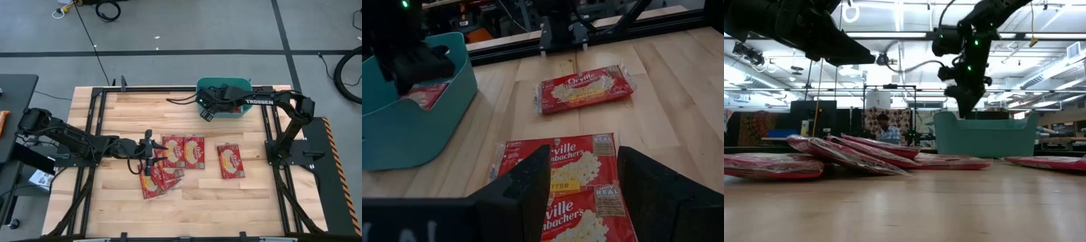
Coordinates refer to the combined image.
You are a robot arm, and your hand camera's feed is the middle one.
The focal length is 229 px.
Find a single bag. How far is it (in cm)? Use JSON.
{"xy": [582, 89], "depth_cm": 41.3}
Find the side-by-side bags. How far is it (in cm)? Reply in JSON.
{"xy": [565, 164], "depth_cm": 29.3}
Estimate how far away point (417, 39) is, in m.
0.26
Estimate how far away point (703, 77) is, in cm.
40.1
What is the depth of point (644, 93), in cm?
39.5
